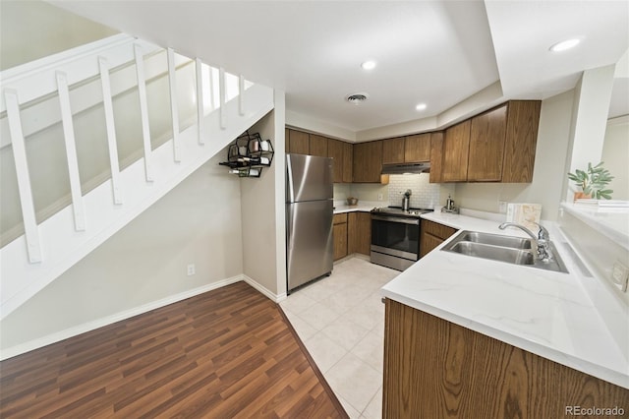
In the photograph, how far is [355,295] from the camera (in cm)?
266

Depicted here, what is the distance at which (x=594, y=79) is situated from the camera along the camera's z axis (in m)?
1.60

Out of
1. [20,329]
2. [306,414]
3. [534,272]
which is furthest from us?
[20,329]

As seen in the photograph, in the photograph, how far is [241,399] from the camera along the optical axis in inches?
55.1

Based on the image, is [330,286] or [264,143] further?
[330,286]

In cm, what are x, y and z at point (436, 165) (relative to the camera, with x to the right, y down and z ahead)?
(177, -63, 316)

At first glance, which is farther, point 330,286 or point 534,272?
point 330,286

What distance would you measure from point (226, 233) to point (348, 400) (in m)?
2.22

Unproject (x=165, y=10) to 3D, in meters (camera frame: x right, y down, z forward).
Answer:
(-0.85, -1.14, 1.25)

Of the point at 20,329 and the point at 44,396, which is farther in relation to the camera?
the point at 20,329

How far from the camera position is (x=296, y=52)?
1633 millimetres

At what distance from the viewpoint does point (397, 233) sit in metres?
3.30

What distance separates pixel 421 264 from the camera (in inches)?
48.4

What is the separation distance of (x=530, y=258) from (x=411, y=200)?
230cm

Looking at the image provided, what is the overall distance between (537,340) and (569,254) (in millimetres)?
1107

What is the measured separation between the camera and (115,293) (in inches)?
84.8

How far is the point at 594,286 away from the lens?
0.86m

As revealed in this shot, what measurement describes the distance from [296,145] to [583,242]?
2.81m

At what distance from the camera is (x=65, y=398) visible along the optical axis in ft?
4.62

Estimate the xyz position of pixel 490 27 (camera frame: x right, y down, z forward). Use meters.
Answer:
(0.95, -0.98, 1.17)

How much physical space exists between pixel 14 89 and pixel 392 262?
3856 mm

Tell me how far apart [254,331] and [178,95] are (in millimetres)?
2640

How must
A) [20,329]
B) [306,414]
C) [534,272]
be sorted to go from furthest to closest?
[20,329], [306,414], [534,272]
